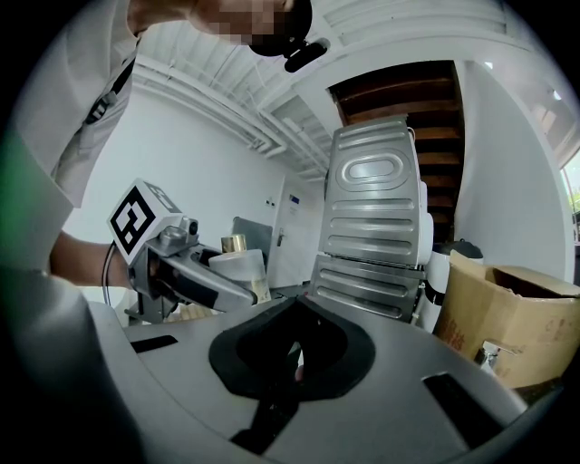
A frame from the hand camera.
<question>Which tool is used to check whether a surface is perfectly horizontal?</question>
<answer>A spirit level</answer>
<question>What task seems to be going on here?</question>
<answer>Someone seems to be using a hand-held gripper to handle a pale, rounded object.</answer>
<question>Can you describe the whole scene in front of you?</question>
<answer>A person in light clothing leans in from the left, near a gripper device carrying a cube with a black-and-white square marker. In the middle stands a tall, ribbed silver-grey panel, with an open cardboard box to its right. Behind them are white walls, a door and a ceiling with exposed beams.</answer>
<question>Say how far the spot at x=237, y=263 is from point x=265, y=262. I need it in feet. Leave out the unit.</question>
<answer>6</answer>
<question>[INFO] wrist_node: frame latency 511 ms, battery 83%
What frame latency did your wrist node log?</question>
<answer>The logged frame latency was 511 ms.</answer>
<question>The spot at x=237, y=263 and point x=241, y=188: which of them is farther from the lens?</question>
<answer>point x=241, y=188</answer>
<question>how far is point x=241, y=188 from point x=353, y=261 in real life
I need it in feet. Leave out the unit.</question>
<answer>6</answer>
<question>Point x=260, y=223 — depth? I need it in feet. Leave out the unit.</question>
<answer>6</answer>
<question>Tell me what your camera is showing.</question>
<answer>It shows a fisheye view of a white-walled room with a person on the left, a gripper device with a marker cube, a ribbed metallic panel standing upright, and an open cardboard box.</answer>
